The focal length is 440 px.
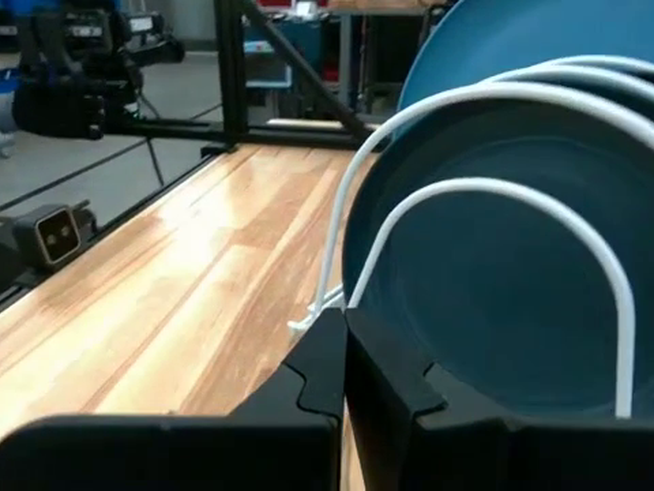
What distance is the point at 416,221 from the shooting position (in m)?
0.229

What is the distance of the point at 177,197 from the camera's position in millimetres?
555

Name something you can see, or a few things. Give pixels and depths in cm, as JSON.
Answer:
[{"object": "dark teal plate", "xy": [518, 300], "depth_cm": 21.6}]

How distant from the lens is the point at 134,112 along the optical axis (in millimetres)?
802

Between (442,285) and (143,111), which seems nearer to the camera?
(442,285)

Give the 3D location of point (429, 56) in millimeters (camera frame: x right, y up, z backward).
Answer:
(81, 149, -351)

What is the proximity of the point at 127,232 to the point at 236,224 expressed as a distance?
11.9cm

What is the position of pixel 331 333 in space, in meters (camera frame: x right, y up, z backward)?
(0.001, -0.018, -0.088)

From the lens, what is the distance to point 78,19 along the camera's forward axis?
24.87 inches

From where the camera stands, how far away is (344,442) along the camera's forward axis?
0.822 ft

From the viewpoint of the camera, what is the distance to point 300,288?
15.13 inches

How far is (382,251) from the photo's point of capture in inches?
9.35

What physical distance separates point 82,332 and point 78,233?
134mm

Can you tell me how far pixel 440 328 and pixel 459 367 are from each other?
0.074 ft

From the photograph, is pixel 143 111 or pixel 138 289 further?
pixel 143 111

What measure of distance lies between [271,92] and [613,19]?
94.42 inches

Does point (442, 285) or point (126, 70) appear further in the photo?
point (126, 70)

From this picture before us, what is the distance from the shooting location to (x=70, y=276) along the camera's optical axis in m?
0.393
